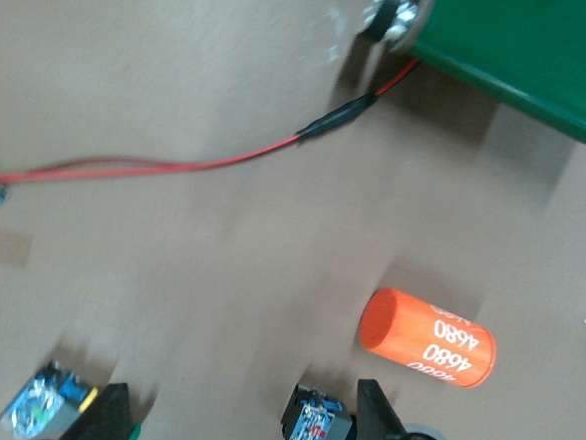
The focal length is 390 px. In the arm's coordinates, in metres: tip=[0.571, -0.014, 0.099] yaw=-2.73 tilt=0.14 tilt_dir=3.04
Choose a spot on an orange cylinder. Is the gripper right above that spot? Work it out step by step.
Orange cylinder: pixel (405, 329)
Spot straight below the gripper: (237, 309)
Gap right in the image ≈ 0.106 m
Gap up in the image ≈ -0.007 m
Image right, in the arm's axes = (cos(yaw), sin(yaw)) = (cos(-2.73), sin(-2.73)) = (-0.916, -0.400)
Image up, in the arm's axes = (-sin(yaw), cos(yaw)) = (0.400, -0.916)
Move = gap right × image right + gap up × image up = 0.106 × (-0.916, -0.400) + (-0.007) × (0.400, -0.916) = (-0.100, -0.036) m
Goal = tip + move = (0.571, -0.014) + (-0.100, -0.036) = (0.471, -0.050) m
Distance to move = √((-0.100)² + (-0.036)²) = 0.106 m
Lined up (within 0.02 m)? 0.106 ≥ 0.02, so no
